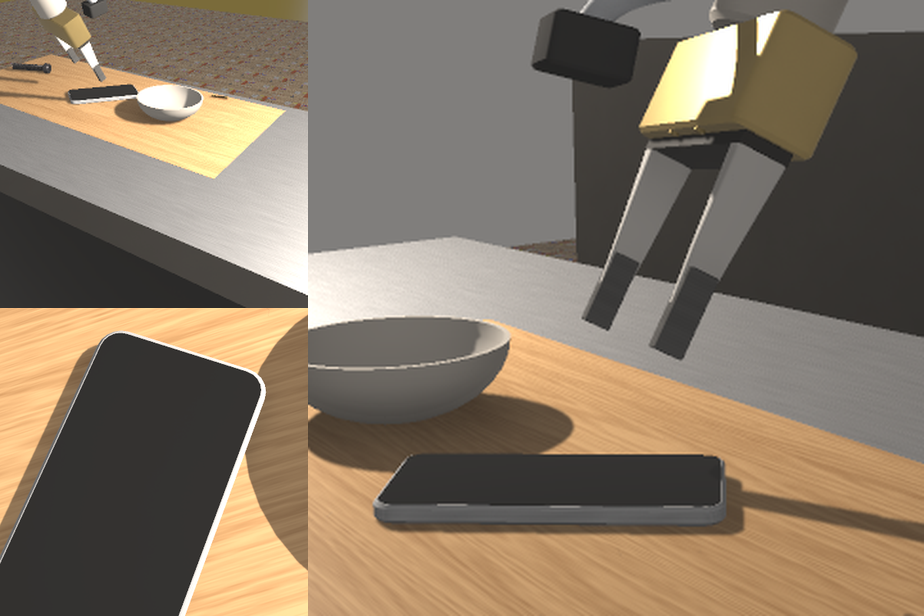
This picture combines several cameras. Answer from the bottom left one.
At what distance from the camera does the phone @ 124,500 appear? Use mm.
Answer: I'd estimate 169 millimeters.
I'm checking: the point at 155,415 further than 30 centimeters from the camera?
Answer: no
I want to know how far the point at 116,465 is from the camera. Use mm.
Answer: It's roughly 173 millimeters from the lens.
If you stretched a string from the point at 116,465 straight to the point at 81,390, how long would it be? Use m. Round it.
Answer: The distance is about 0.03 meters.
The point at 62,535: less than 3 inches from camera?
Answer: no
